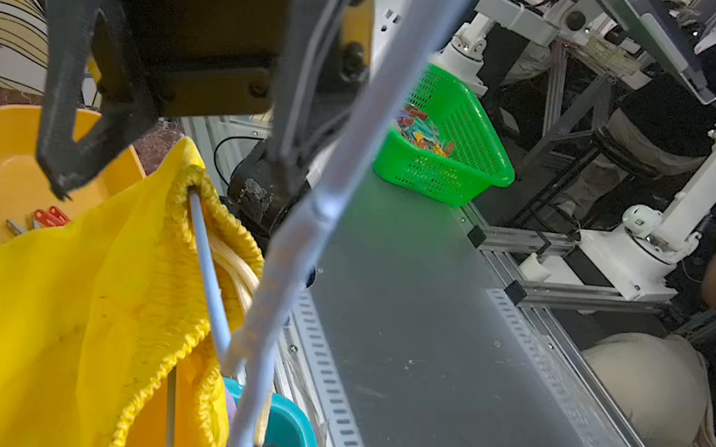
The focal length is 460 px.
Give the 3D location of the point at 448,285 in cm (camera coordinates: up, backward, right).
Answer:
(-9.2, -76.2, 12.9)

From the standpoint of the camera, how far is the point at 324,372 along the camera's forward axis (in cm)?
51.8

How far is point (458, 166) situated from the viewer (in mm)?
867

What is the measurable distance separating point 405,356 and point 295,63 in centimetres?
52.9

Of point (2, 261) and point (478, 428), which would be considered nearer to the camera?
point (2, 261)

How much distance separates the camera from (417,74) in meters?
0.07

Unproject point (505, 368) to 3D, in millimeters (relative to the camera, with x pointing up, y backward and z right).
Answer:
(-189, -692, 192)

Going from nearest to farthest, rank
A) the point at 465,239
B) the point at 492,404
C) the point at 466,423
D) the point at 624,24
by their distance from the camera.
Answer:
the point at 466,423 → the point at 492,404 → the point at 624,24 → the point at 465,239

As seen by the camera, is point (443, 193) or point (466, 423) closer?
point (466, 423)

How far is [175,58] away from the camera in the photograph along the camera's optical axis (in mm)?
174

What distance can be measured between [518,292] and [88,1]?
0.79 metres

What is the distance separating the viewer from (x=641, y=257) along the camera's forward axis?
0.98 metres

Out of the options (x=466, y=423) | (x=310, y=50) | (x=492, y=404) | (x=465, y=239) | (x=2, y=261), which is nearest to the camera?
(x=310, y=50)

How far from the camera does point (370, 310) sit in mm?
633

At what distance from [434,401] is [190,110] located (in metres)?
0.49

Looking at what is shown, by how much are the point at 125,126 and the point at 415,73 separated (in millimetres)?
130

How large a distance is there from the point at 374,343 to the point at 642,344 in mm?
625

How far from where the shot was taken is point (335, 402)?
0.50 m

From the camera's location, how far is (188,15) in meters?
0.16

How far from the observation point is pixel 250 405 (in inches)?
3.00

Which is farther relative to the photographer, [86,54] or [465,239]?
[465,239]

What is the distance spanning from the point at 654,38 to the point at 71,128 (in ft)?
2.17

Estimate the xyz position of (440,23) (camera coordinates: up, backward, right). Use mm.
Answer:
(25, -67, 10)
